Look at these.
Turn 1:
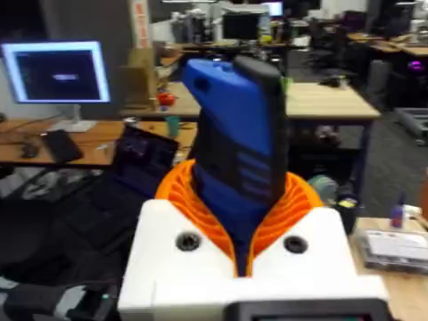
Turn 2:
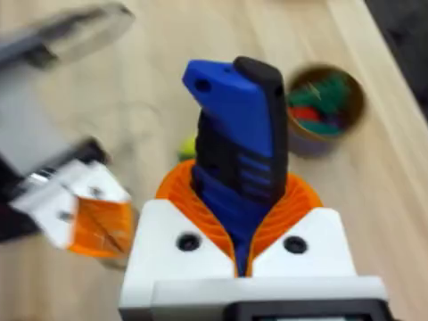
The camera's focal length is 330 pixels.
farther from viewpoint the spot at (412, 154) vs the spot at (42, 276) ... spot at (412, 154)
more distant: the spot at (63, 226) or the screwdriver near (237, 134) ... spot at (63, 226)
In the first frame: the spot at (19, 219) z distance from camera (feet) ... 5.7
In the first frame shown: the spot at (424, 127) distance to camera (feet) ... 12.0
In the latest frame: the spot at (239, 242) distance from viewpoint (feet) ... 0.6
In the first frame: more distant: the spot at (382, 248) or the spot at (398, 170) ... spot at (398, 170)
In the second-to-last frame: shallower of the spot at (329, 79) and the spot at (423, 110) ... spot at (329, 79)
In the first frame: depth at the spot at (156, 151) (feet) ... 3.9
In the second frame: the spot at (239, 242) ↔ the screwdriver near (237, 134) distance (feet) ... 0.2
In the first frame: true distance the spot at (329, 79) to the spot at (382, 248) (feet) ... 8.2
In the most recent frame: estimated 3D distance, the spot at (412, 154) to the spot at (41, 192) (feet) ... 2.0
